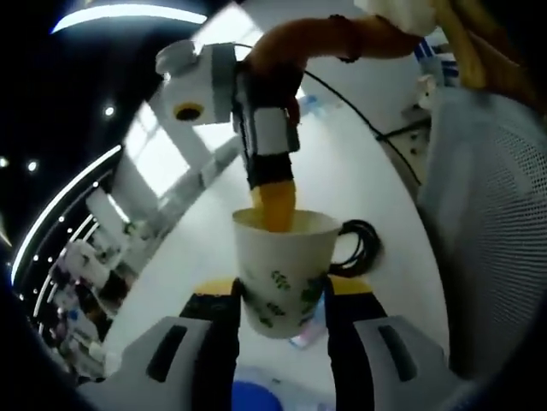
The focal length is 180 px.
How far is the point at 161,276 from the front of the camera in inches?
21.59

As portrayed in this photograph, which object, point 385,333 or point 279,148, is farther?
point 279,148

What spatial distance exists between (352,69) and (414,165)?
1.156 m

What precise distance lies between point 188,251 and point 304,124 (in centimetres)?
114.3

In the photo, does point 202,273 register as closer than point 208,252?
Yes

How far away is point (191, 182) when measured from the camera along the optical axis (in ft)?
7.944

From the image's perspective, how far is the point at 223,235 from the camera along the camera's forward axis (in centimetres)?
53.2

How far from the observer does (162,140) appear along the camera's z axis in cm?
277.0

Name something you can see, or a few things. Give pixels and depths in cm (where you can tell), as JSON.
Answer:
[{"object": "curved light strip", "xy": [129, 12]}, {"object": "paper cup", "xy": [285, 274], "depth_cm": 8.3}]

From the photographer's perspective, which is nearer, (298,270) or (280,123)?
(298,270)

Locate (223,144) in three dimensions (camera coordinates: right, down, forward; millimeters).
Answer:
(-886, -874, 2621)

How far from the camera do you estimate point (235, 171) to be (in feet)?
3.972

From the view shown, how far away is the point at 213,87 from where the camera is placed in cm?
11.0

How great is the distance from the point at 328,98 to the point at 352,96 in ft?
0.945

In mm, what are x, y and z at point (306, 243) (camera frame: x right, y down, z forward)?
(12, 19, 80)

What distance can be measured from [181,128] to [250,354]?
3.196 meters

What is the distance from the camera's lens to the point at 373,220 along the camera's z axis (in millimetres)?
277

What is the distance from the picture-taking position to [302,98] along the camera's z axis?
188.0cm
